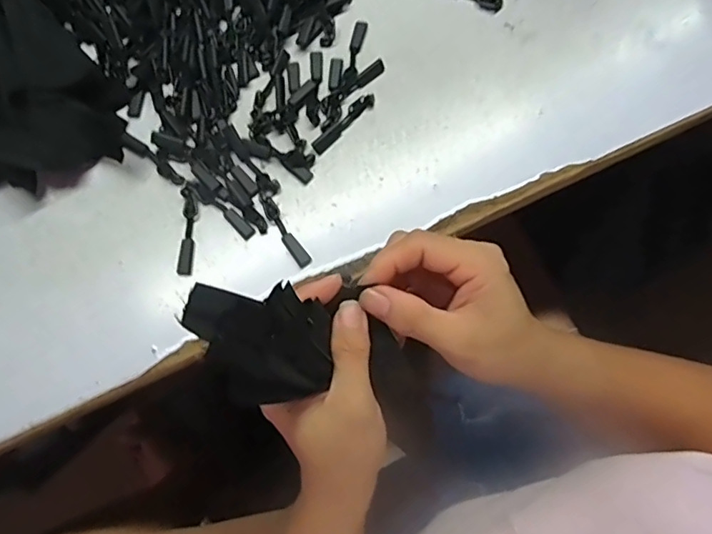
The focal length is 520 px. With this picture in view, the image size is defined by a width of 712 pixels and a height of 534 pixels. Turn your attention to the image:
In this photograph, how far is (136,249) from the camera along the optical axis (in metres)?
0.344

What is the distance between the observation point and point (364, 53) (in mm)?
384

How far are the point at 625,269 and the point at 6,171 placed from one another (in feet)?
2.351

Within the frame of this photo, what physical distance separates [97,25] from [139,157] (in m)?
0.110

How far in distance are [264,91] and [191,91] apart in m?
0.052

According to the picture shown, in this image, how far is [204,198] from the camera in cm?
35.0

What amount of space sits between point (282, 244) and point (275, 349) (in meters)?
0.131

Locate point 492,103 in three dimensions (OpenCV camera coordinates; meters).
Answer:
(0.096, -0.117, 0.378)

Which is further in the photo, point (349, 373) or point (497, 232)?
point (497, 232)

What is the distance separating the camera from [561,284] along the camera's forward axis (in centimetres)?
76.4

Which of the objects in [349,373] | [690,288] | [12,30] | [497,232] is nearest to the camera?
[349,373]

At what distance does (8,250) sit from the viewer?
0.343 m

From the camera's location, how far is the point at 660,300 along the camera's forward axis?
0.720 meters

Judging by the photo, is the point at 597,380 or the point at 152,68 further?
the point at 152,68

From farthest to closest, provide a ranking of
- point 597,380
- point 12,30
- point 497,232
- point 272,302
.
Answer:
point 497,232
point 12,30
point 597,380
point 272,302

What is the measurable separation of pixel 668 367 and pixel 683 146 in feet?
1.363

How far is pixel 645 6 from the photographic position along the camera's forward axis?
0.399 metres

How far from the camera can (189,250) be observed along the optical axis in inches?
13.48

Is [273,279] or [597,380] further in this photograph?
[273,279]

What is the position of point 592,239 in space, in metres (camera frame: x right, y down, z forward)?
(0.319, -0.037, 0.729)

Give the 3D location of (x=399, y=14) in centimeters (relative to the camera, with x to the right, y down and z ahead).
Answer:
(3.2, -19.1, 39.6)

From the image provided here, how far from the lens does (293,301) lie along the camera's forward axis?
0.244 metres

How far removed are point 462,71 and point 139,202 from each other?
0.250 metres
